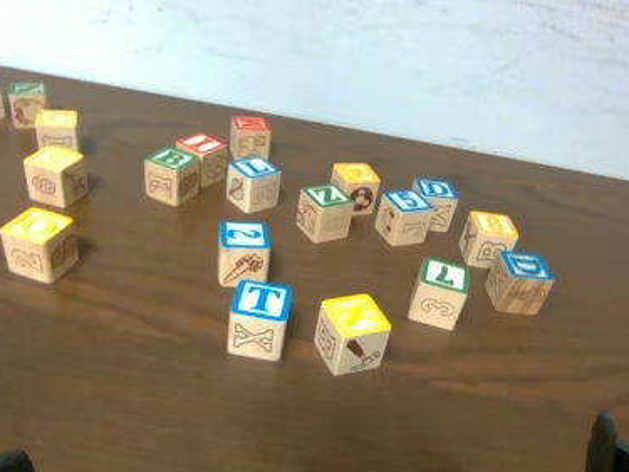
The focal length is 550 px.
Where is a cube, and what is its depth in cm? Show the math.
Position in the image: (351, 326)
Edge pixels: (346, 296), (359, 370)
Size in the image = sqrt((359 - 346)^2 + (370 - 296)^2) = 75 px
Physical size ≈ 4.1 cm
Distance = focal length * physical size / size in the image = 550 * 4.1 / 75 = 30.1 cm
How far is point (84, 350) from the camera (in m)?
0.28
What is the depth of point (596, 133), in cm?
54.4
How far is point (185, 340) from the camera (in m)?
0.30
